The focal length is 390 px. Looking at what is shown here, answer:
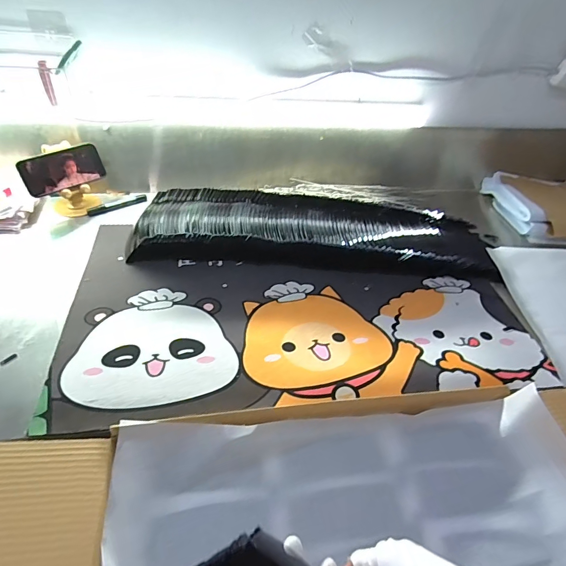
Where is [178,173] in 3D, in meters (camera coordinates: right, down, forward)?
(-0.262, -0.275, 0.969)

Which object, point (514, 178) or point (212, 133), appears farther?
point (514, 178)

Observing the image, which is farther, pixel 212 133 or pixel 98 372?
pixel 212 133

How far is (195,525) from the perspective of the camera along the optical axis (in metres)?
0.47

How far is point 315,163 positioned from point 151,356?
25.97 inches

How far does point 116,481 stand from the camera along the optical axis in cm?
46.7

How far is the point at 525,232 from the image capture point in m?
0.94

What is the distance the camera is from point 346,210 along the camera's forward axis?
2.808 ft

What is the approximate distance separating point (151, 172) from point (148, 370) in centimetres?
56.8

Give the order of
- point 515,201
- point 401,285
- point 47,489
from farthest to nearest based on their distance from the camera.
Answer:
point 515,201
point 401,285
point 47,489

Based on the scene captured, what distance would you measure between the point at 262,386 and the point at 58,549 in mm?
295

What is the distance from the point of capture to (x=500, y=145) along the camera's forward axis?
126.9cm

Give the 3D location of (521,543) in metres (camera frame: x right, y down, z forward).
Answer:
(0.300, 0.327, 0.486)

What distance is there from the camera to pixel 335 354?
63.3 centimetres

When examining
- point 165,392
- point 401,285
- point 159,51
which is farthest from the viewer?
point 159,51

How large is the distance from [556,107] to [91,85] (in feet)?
3.78

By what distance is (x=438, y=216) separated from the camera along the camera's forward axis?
0.89m

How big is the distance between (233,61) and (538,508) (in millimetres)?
980

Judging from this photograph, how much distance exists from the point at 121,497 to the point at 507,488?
0.50 meters

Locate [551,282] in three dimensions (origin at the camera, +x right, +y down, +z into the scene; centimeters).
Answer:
(56.3, -0.1, 81.2)

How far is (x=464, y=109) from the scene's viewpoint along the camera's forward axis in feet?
3.30

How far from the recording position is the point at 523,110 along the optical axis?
40.44 inches

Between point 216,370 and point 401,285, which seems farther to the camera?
point 401,285
